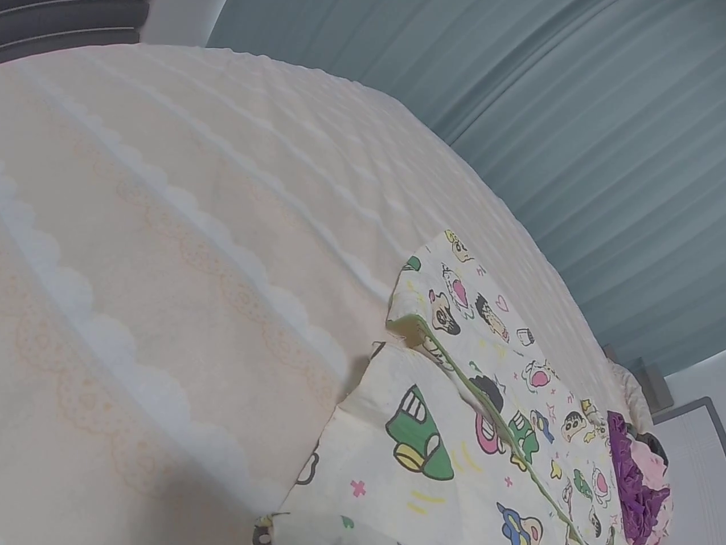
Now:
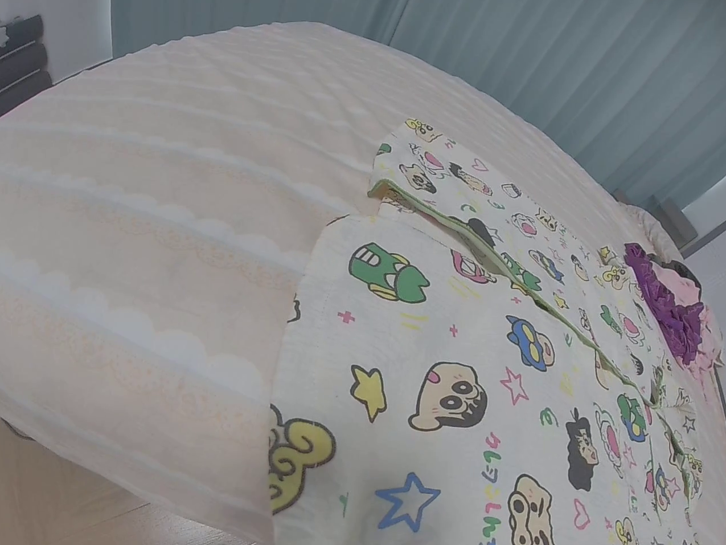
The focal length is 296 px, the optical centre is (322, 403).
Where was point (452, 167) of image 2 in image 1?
[479, 300]
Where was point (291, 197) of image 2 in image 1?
[255, 311]
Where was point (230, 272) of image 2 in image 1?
[100, 443]
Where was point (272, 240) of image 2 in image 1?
[189, 393]
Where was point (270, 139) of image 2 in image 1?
[272, 205]
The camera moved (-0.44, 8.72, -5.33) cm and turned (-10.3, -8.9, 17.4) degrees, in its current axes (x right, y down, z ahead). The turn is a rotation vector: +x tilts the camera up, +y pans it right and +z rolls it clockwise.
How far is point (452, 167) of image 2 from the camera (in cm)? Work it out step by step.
Same point in image 1: (479, 300)
Lens distortion: too large to triangulate
Depth: about 27.1 cm
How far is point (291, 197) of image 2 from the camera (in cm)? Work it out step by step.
Same point in image 1: (255, 311)
Lens distortion: too large to triangulate
Depth: about 18.2 cm
